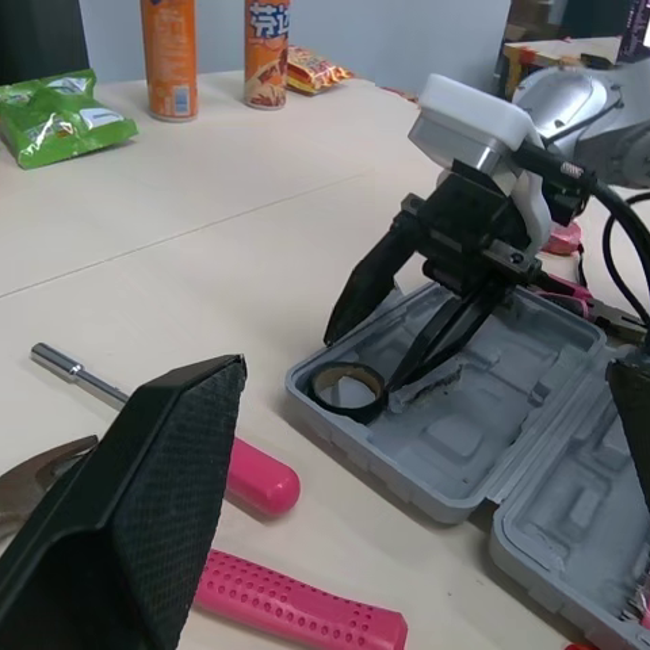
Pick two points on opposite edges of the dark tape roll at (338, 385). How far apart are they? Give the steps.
Actual size ≈ 4.4 cm
Edges: (310, 375), (386, 402)
Apparent size = √((386 − 310)² + (402 − 375)²) = 81 px
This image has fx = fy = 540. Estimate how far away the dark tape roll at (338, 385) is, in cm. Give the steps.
Distance = focal length × actual size ÷ apparent size = 540 × 4.4 ÷ 81 = 29.3 cm
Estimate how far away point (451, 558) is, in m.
0.23
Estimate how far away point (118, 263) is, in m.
0.38
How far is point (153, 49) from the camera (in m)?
0.59
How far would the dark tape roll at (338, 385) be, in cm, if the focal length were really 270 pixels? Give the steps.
Distance = focal length × actual size ÷ apparent size = 270 × 4.4 ÷ 81 = 14.7 cm
